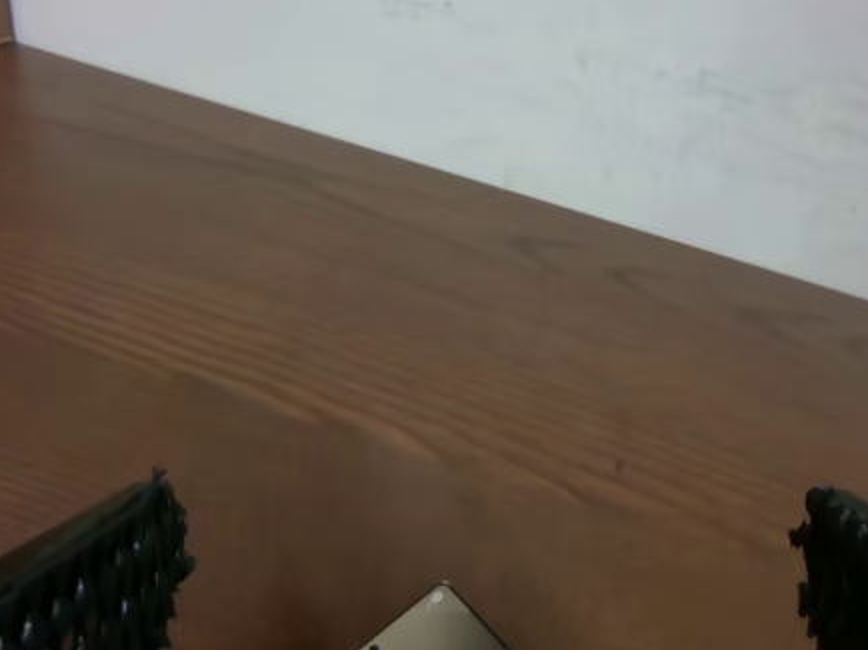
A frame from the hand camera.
find the forward offset of the phone at <445, 609> from the fingertips along the approach axis
Round it. Answer: 10 cm
In this picture, the phone at <445, 609> is left of the gripper or right? Answer: left
